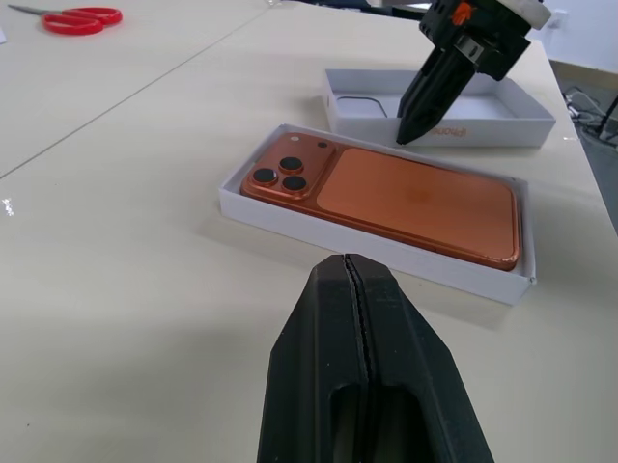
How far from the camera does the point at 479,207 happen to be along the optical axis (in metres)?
0.21

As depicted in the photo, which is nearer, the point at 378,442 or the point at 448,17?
the point at 378,442

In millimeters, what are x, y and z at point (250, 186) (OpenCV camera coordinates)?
(-33, -26, 214)

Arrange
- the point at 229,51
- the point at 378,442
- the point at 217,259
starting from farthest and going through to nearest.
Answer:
1. the point at 229,51
2. the point at 217,259
3. the point at 378,442

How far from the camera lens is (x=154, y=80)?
35.5 centimetres

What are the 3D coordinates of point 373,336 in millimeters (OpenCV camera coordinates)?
(11, 17, 64)

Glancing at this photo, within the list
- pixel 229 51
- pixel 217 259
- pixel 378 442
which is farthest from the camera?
pixel 229 51

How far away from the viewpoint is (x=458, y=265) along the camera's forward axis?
18.8 cm

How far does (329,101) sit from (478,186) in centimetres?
15.0

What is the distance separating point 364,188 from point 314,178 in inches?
1.16

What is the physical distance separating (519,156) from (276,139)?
205 mm

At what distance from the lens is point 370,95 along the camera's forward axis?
1.188 feet

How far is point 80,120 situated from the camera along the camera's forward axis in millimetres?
288

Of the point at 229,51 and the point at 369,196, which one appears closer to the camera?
the point at 369,196

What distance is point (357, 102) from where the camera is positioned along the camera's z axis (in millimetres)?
352

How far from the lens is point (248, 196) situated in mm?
213

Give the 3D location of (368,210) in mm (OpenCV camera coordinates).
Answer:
(32, -12, 205)

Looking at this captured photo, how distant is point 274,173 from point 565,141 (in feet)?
0.93

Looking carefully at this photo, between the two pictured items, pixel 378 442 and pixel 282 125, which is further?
pixel 282 125

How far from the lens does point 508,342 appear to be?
7.11 inches

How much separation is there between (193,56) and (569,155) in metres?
0.38

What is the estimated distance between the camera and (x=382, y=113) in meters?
0.34

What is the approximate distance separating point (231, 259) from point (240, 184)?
0.04 meters
